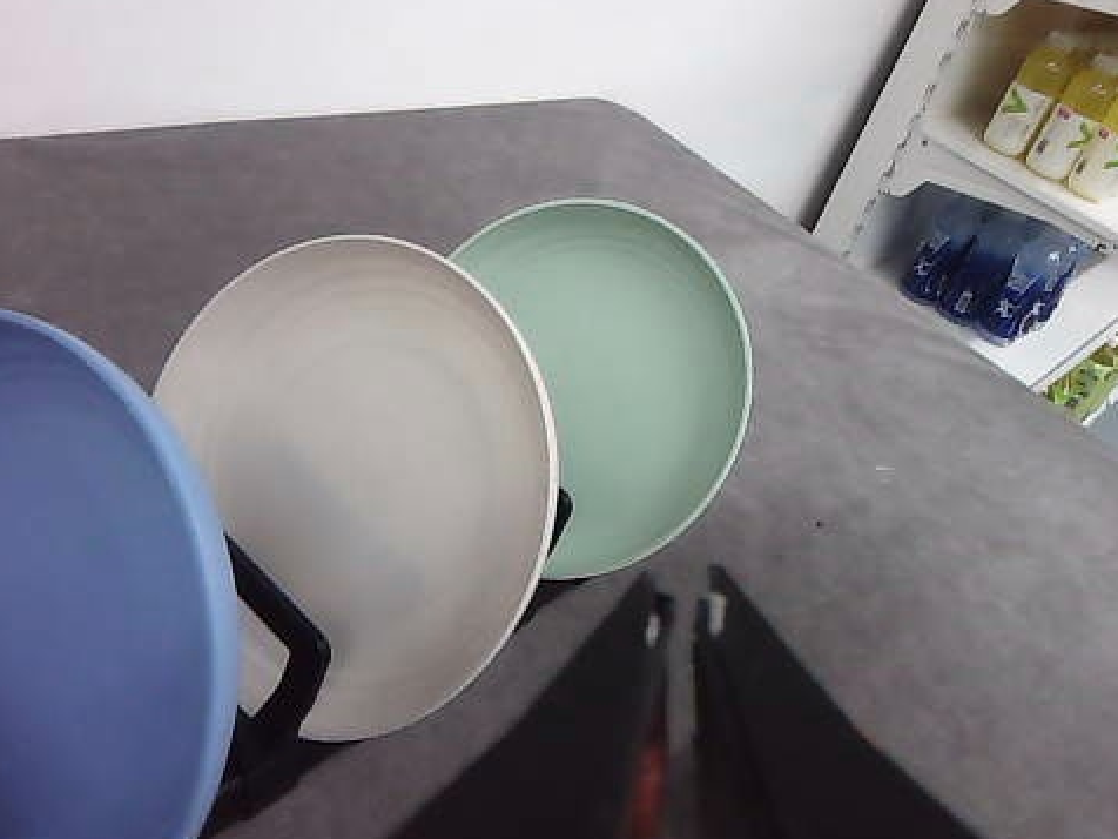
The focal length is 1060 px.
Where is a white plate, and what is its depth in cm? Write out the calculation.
Position in the image: (355, 395)
Edge pixels: (288, 250), (473, 675)
Size in pixels = √((473 − 288)² + (675 − 250)²) = 464 px
True size ≈ 19.3 cm
Depth = focal length × true size ÷ size in pixels = 1060 × 19.3 ÷ 464 = 44.1 cm
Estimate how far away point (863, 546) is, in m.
0.70
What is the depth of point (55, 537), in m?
0.34
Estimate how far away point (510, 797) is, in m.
0.08
